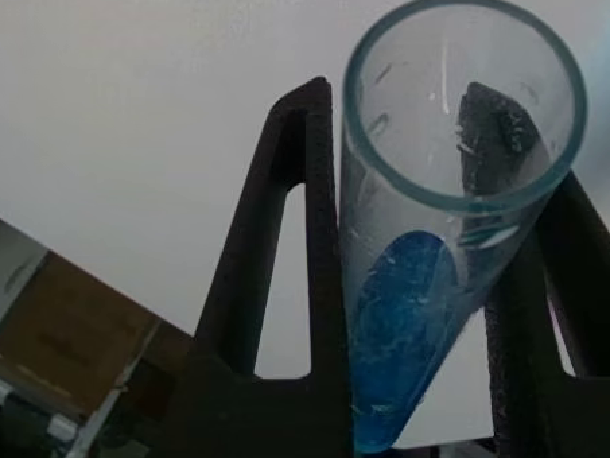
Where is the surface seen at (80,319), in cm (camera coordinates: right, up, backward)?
(-63.2, -25.1, -251.1)

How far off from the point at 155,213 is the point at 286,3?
0.554 ft

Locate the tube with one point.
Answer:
(419,252)

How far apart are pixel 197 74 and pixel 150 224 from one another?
0.13m

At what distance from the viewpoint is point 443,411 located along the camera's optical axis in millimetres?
409

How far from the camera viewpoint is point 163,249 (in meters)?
0.40

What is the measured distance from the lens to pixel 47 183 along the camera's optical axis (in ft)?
1.30

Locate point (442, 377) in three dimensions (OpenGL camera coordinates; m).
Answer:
(0.059, -0.062, -0.375)

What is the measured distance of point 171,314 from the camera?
47.3 centimetres

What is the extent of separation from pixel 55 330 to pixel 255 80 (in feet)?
7.68

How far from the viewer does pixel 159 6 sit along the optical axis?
245 mm

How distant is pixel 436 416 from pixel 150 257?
0.508 feet

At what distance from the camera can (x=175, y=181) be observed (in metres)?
0.34

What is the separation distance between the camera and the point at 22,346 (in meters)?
2.41

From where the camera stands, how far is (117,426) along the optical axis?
11.225 ft
